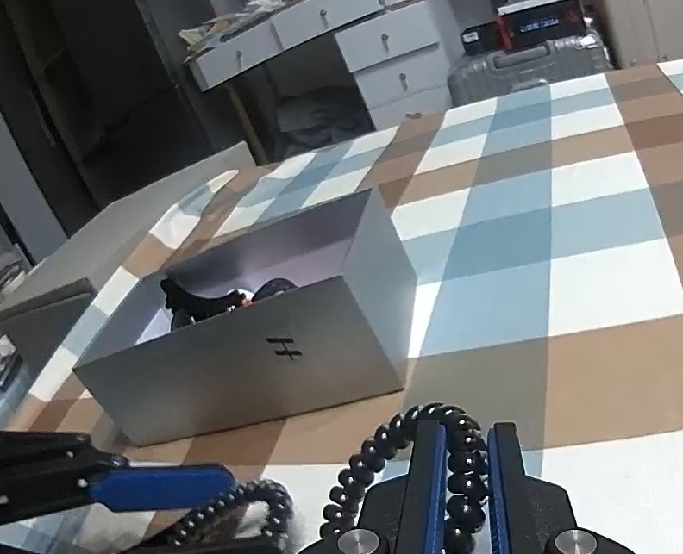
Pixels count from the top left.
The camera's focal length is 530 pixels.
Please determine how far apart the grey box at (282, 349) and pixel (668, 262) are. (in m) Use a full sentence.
The grey box at (282, 349) and pixel (668, 262) sit about 0.186 m from each other.
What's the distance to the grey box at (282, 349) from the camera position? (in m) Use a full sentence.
Relative to the camera, the grey box at (282, 349) sits at a depth of 0.235 m.
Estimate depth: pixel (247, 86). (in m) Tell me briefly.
The distance between the lens and pixel (247, 86) is 2.186 m.
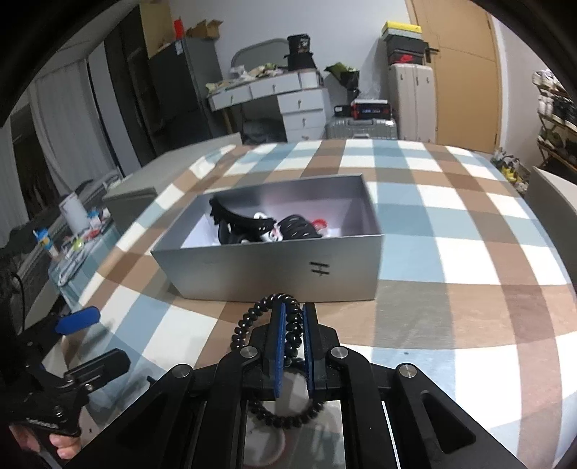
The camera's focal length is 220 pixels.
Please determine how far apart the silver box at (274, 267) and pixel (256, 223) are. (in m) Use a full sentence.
The silver box at (274, 267) and pixel (256, 223) sit about 0.056 m from each other.
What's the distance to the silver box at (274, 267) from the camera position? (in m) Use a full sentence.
Relative to the camera, the silver box at (274, 267) sits at a depth of 0.151 m.
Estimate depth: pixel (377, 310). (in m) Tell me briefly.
The distance between the lens and pixel (377, 310) is 0.158 m.
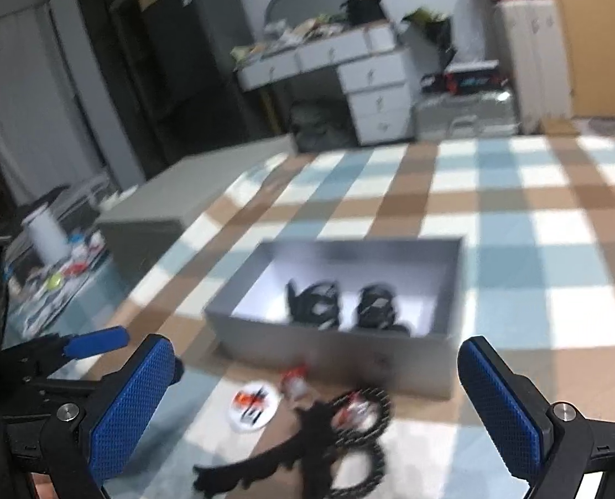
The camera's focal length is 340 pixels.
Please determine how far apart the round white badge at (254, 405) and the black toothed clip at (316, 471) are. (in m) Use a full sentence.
The round white badge at (254, 405) and the black toothed clip at (316, 471) sit about 0.080 m from each other.
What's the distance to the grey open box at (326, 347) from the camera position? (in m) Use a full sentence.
Relative to the camera, the grey open box at (326, 347) sits at a depth of 0.215 m.
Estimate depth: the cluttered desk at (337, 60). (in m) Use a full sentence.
The distance between the lens and the cluttered desk at (337, 60) is 1.545 m.
